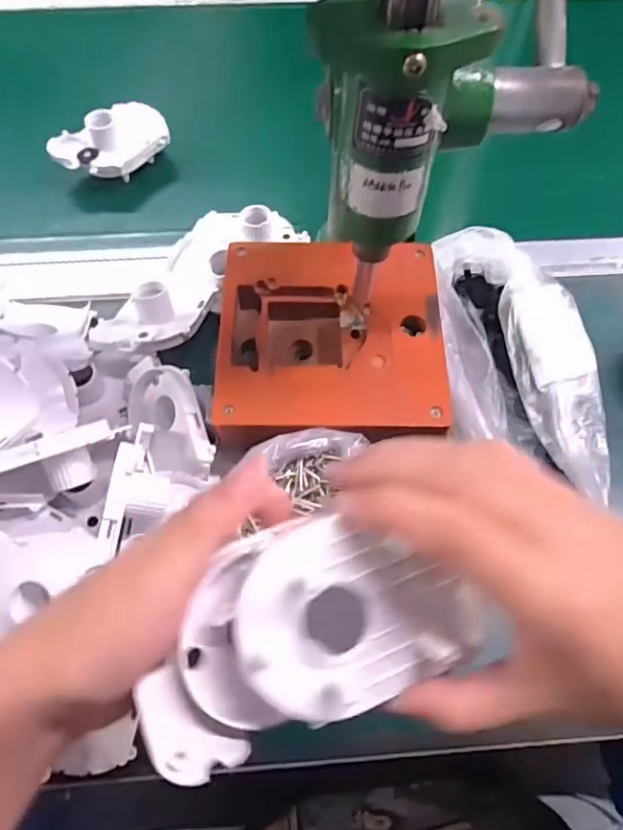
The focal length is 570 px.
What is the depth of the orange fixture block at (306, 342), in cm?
40.1
